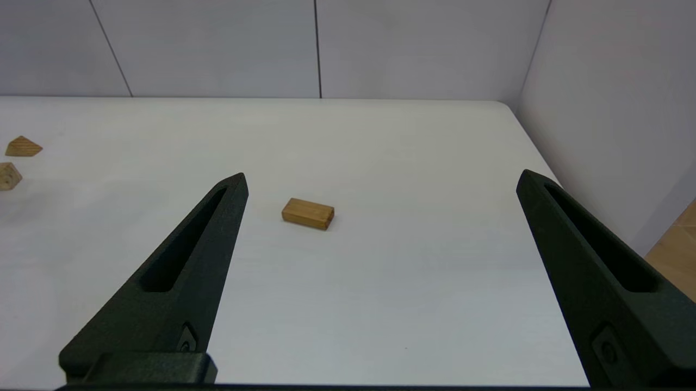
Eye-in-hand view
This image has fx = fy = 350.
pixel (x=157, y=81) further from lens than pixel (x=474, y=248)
yes
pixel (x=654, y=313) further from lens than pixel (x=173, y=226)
no
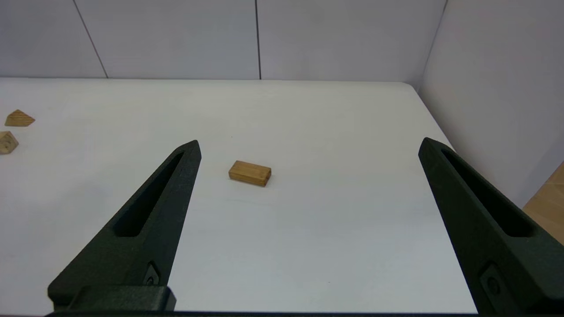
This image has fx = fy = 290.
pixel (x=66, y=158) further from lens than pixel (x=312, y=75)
no
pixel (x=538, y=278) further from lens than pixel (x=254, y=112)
no
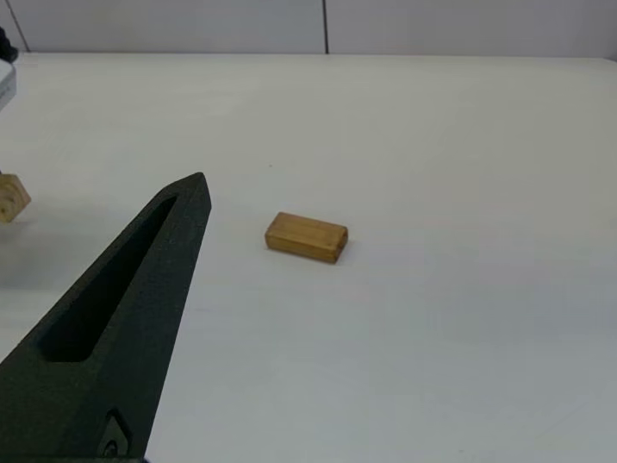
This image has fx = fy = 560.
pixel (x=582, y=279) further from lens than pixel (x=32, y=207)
no
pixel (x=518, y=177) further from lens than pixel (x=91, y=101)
no
